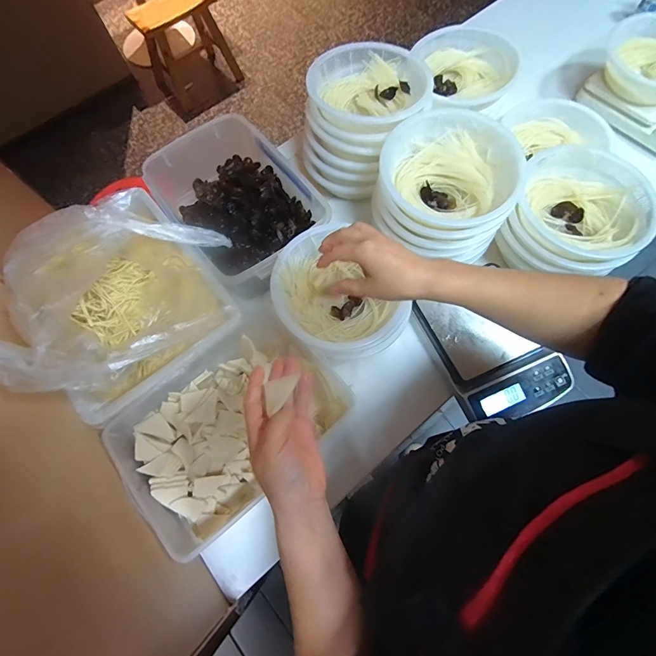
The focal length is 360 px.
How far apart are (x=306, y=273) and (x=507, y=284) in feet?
0.904

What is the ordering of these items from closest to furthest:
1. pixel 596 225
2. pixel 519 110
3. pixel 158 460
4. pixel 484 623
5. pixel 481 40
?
1. pixel 484 623
2. pixel 158 460
3. pixel 596 225
4. pixel 481 40
5. pixel 519 110

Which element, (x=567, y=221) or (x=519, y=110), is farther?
(x=519, y=110)

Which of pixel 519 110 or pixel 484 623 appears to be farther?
pixel 519 110

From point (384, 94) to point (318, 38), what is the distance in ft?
6.456

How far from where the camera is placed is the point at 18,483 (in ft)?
1.024

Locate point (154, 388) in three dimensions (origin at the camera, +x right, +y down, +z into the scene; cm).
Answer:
(-22.2, 7.8, 46.2)

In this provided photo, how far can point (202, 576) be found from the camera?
0.439 meters

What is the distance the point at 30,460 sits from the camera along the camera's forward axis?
339 millimetres

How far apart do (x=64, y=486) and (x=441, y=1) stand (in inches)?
108.25

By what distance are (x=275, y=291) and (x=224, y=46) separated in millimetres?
2034

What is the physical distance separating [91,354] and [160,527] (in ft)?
0.731

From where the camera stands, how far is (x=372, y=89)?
0.579m

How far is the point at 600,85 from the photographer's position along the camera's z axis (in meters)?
0.648

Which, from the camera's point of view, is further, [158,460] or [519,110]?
[519,110]

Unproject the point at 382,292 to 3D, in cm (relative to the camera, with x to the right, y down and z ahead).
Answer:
(5.8, -3.7, 38.1)

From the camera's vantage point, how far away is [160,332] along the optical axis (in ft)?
1.451

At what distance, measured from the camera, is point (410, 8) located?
2.074 meters

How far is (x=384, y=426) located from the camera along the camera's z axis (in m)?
0.530

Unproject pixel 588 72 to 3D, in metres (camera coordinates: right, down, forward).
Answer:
(0.498, -0.490, 0.690)

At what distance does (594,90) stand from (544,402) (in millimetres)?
592

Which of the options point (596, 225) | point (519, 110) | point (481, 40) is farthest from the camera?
point (519, 110)

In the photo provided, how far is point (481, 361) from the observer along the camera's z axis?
0.505m
